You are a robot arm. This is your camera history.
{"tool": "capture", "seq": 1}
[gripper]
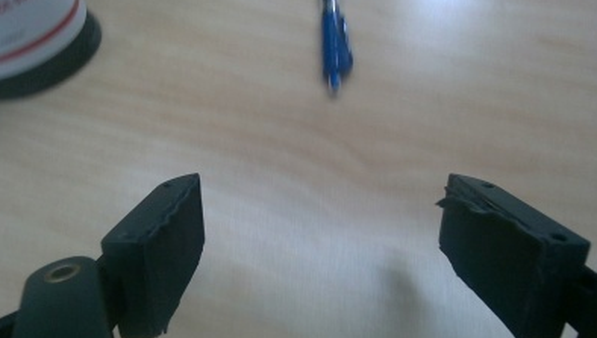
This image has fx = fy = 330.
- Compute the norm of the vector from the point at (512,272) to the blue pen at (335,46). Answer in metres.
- They're about 0.140 metres apart.
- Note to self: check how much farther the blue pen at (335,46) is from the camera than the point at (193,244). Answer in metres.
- Around 0.089 metres deeper.
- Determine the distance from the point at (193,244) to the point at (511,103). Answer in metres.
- I'd say 0.162 metres.
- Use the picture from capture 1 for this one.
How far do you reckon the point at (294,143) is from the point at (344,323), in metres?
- It comes to 0.079 metres.
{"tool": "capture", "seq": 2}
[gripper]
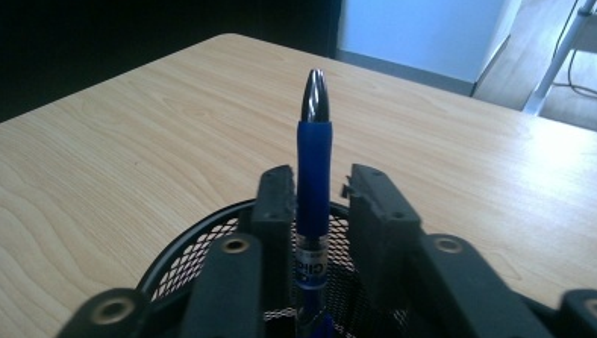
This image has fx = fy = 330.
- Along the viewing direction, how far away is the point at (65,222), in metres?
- The camera is 0.242 metres from the point at (65,222).
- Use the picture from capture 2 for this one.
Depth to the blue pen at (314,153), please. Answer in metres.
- Maybe 0.101 metres.
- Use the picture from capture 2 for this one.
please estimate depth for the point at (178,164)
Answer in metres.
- Somewhere near 0.292 metres.
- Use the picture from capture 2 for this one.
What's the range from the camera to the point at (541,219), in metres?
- Close to 0.243 metres.
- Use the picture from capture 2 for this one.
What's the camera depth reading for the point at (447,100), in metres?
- It's roughly 0.375 metres from the lens.
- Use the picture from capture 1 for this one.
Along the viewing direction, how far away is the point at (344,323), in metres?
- 0.114 metres, roughly.
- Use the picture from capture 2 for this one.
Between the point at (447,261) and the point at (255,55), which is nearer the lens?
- Should be the point at (447,261).
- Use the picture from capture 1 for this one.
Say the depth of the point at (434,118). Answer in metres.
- Depth: 0.160 metres.
